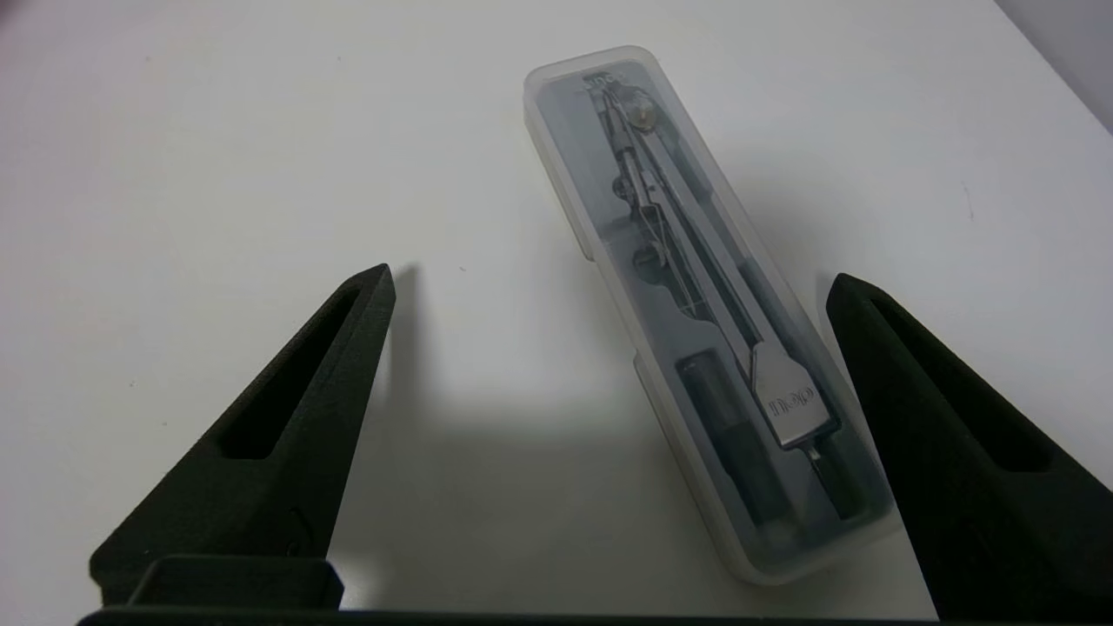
Prompt: How wide is the case at x=755, y=405, for grasping purposes?
(A) 6.8 cm
(B) 4.0 cm
(C) 2.4 cm
(D) 1.4 cm
Response: B

Prompt: Measure longest side of the case at x=755, y=405.
(A) 14.2 cm
(B) 7.1 cm
Response: A

